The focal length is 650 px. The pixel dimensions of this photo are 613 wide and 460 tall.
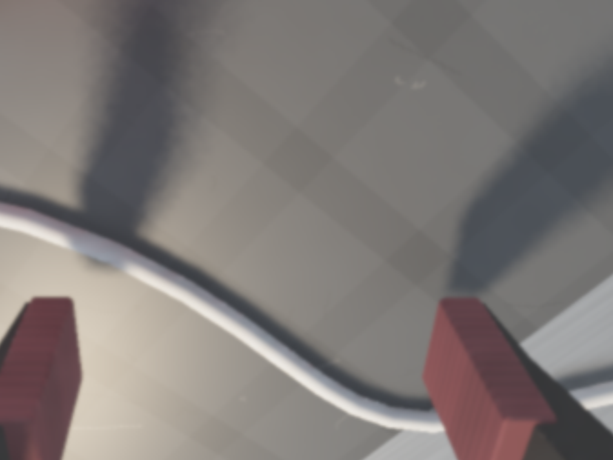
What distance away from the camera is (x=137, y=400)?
15.8 centimetres

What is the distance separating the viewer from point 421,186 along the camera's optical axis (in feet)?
0.447

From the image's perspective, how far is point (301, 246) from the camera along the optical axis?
141 millimetres

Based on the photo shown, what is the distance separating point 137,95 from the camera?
0.123 m

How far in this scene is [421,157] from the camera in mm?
133

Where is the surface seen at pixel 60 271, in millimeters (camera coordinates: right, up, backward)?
(-54, -9, -139)

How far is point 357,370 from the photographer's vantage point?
15.7 centimetres

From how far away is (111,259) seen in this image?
0.437 ft

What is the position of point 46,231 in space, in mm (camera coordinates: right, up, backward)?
(-54, 0, -129)

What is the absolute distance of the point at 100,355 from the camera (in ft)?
0.493

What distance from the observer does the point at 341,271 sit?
144 millimetres
